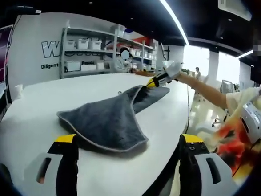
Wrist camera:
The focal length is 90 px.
(1) Is pixel column 158, row 90 or pixel column 158, row 172 the nearer one? Answer in JSON.
Solution: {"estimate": "pixel column 158, row 172"}
(2) Give me the direct distance from pixel column 146, row 44 to pixel column 103, row 160. I need it in feet. A rough figure will do. Answer in JSON.
Solution: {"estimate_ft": 18}
(3) Which is nearest the camera out of pixel column 192, row 33 and pixel column 146, row 44? Answer in JSON.
Solution: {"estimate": "pixel column 192, row 33"}
